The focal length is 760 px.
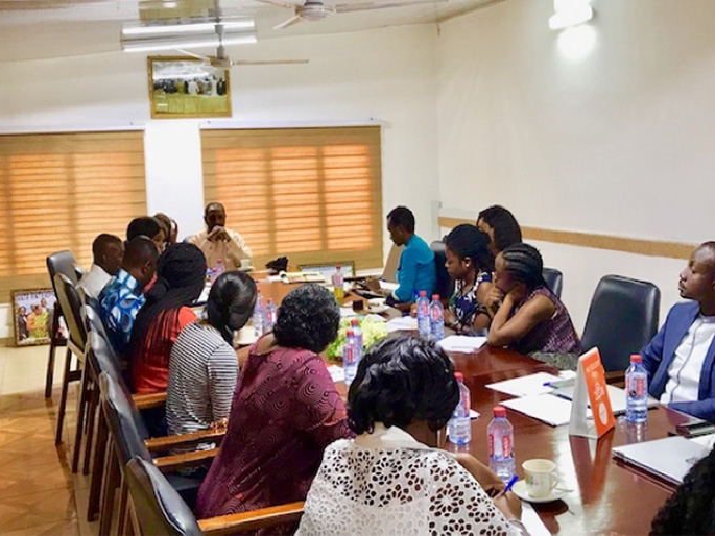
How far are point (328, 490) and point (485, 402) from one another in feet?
3.72

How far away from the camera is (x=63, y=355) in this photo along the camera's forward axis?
6748mm

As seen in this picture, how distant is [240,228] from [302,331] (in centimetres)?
560

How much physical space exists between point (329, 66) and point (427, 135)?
1281 mm

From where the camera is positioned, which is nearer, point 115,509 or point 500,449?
point 500,449

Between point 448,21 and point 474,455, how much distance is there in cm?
653

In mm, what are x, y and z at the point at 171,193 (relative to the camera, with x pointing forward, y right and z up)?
(7375, -1791, 720)

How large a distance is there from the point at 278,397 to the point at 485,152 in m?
5.74

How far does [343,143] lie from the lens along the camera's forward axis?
7.83 m

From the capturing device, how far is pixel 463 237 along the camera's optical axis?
3.80 m

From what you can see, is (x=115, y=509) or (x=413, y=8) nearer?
(x=115, y=509)

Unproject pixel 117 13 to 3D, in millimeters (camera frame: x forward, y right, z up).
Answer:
(5050, -1585, 1685)

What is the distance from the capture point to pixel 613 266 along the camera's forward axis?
18.5 feet

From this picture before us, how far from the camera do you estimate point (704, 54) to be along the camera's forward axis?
4.67m

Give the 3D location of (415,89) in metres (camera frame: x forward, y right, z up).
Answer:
(8.05, 0.62, 1.88)

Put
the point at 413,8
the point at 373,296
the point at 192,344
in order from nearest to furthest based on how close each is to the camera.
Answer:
1. the point at 192,344
2. the point at 373,296
3. the point at 413,8

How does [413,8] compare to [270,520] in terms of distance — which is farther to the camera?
[413,8]

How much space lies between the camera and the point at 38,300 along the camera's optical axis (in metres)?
7.08

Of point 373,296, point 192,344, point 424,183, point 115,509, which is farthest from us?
point 424,183

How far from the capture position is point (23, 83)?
22.6 feet

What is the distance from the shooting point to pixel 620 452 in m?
1.97

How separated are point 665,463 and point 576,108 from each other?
4.51 meters

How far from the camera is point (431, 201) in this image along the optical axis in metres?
8.21
